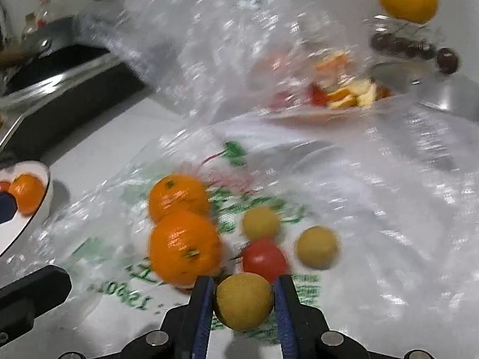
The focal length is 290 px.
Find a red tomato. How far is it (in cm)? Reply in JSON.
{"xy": [265, 260], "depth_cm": 16.3}
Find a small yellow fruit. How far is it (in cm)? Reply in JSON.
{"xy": [245, 303], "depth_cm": 10.8}
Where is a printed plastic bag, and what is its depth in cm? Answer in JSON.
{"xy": [133, 290], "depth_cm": 17.6}
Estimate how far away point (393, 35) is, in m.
0.348
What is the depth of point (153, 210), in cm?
19.2
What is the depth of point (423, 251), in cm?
14.1
